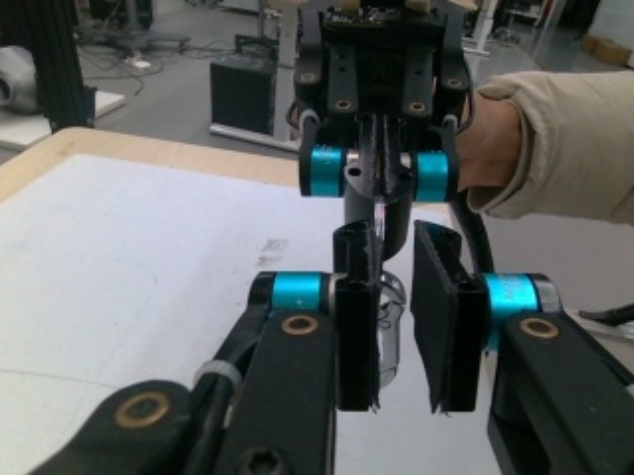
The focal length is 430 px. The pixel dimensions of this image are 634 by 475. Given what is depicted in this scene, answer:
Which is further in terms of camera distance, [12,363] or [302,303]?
[12,363]

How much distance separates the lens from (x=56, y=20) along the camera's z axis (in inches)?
45.38

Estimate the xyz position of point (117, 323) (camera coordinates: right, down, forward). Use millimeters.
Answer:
(-163, 71, 366)

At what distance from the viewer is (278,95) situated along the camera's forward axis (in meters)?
2.118

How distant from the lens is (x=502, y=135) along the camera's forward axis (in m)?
0.250

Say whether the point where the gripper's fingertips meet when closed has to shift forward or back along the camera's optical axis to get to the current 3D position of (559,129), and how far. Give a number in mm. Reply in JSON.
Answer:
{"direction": "forward", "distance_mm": 140}

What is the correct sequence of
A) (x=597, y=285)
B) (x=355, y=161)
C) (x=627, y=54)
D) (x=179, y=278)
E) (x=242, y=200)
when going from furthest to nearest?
(x=627, y=54), (x=597, y=285), (x=242, y=200), (x=179, y=278), (x=355, y=161)

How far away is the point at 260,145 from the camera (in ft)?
7.267

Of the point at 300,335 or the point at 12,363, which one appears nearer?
the point at 300,335

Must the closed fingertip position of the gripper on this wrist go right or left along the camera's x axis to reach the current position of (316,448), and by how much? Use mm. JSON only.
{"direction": "left", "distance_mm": 19}

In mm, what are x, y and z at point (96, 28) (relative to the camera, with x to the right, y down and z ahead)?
(-1649, -1569, 3342)

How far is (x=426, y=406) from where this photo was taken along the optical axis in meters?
0.327

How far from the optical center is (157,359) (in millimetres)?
341

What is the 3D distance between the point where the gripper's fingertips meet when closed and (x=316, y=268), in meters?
0.340

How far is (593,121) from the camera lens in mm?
253

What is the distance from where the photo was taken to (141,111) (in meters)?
2.380

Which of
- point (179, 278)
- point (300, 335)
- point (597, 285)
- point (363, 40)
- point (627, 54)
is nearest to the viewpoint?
point (300, 335)

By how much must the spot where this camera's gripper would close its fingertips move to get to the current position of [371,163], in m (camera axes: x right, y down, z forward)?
(-0.002, -0.030, 0.017)

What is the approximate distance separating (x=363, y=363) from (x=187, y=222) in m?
0.442

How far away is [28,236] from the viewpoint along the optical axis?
0.442m

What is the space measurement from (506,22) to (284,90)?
377.5 centimetres

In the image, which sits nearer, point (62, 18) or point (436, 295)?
point (436, 295)

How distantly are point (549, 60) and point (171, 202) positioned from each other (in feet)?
14.042

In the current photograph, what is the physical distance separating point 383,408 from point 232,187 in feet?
1.148

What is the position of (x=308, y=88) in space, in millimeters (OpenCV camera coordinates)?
(-3, -55, 160)

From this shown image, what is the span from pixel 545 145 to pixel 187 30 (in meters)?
4.258

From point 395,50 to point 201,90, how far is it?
2.829 meters
